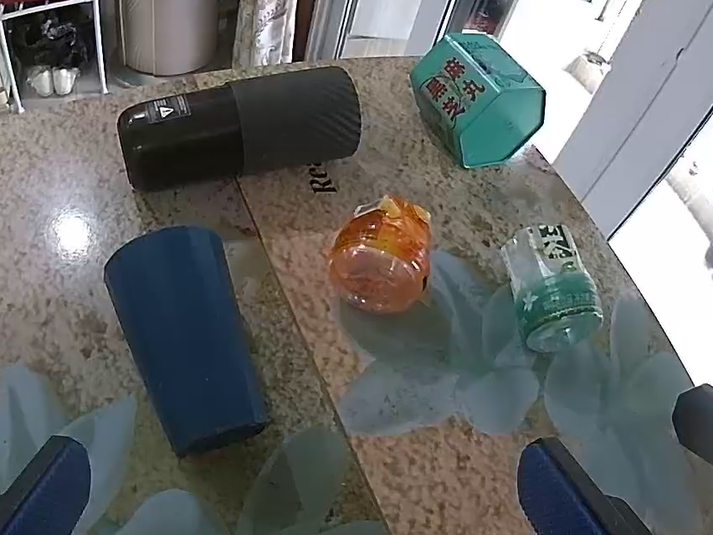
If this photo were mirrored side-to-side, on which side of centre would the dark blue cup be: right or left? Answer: Right.
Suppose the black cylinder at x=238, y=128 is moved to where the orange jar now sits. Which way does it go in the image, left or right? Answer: Right.
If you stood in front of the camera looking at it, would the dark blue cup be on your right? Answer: Yes.
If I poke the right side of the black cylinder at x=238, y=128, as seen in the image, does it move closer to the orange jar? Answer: No.
